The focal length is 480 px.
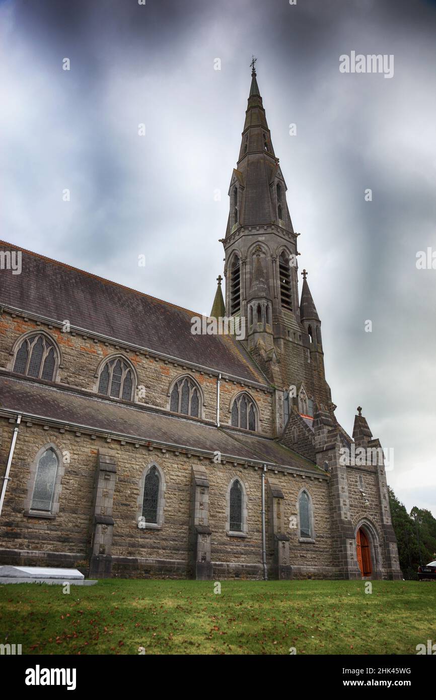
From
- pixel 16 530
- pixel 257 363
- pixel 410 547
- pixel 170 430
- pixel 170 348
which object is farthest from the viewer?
pixel 410 547

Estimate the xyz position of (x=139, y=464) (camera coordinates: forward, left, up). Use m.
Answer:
(19.14, 3.14, -4.56)

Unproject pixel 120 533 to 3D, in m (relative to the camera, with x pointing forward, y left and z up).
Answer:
(17.80, 3.61, -6.78)

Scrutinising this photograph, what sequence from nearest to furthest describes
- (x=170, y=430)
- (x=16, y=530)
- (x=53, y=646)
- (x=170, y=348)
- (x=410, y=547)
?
(x=53, y=646), (x=16, y=530), (x=170, y=430), (x=170, y=348), (x=410, y=547)

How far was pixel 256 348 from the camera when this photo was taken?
33.7 meters

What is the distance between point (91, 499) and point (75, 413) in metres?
3.65

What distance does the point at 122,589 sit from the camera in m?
12.6

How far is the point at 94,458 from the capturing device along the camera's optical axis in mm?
18203

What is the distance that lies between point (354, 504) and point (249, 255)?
2194 cm

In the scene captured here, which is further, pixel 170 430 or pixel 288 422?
pixel 288 422

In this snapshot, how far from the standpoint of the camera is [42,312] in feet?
74.1

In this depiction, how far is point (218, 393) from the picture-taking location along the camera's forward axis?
27328 mm

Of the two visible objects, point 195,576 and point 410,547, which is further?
point 410,547

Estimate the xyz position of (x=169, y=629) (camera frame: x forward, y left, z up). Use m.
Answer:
(8.59, 0.87, -5.00)

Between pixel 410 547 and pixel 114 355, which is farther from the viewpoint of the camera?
pixel 410 547

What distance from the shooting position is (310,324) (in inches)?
1494

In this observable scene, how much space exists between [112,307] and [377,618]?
2049cm

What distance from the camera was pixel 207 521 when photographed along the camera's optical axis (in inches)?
770

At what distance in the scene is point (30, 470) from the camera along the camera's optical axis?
1670 centimetres

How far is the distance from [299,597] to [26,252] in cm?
2173

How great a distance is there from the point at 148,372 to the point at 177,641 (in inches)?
689

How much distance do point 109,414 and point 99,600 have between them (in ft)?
36.3

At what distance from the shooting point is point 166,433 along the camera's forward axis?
21.5 metres
